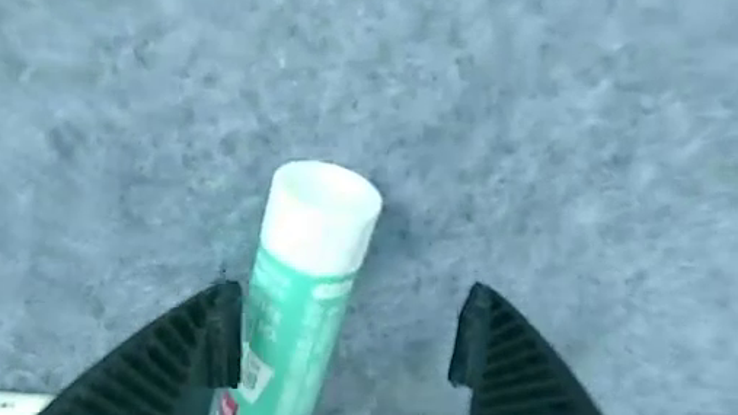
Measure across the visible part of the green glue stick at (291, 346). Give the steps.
True size ≈ 1.8 cm
Edge pixels: (240, 330), (329, 359)
Apparent size = √((329 - 240)² + (359 - 330)²) = 94 px
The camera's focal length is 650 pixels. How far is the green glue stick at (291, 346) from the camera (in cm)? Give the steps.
Distance = focal length · true size / apparent size = 650 · 1.8 / 94 = 12.4 cm
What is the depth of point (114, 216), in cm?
12.8
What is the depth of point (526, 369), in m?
0.102
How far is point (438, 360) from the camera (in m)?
0.145
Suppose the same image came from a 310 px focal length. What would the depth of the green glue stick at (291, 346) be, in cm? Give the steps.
Distance = focal length · true size / apparent size = 310 · 1.8 / 94 = 5.9 cm
